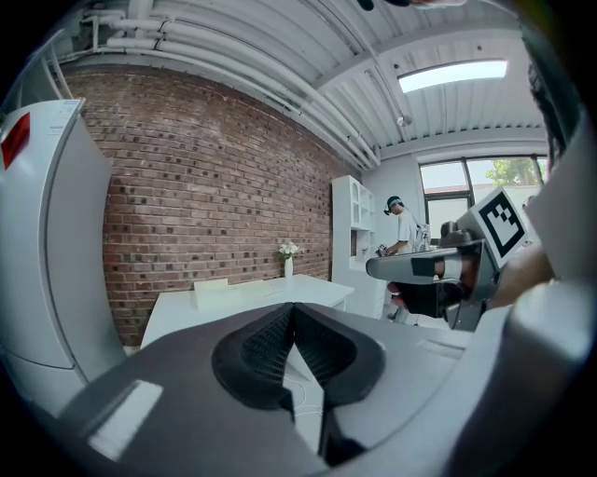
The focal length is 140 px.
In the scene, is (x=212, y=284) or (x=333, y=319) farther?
(x=212, y=284)

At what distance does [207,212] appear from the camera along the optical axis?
894mm

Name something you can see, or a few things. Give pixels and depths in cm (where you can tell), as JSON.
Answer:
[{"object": "person", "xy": [405, 227]}, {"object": "box", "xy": [210, 295], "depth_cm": 63.7}]

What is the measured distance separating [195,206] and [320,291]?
3.525 ft

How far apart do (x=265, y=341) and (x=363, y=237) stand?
2385mm

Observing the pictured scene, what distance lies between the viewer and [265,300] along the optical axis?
807 mm

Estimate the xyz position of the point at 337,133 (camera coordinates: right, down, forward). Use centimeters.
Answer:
(55.7, -142.9, 165.0)

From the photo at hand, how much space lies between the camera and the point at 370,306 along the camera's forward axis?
1.419m

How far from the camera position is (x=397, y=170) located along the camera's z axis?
7.531 feet

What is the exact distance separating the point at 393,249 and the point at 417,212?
1362mm

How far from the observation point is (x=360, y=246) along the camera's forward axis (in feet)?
7.218

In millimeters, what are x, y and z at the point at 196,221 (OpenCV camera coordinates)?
(-688, -107, 844)

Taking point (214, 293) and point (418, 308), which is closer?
point (418, 308)

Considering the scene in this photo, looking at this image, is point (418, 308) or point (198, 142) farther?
point (198, 142)

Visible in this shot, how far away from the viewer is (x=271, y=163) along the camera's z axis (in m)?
1.263

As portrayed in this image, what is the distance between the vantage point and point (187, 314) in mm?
534

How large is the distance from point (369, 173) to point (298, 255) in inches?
97.65

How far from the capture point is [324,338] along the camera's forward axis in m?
0.074
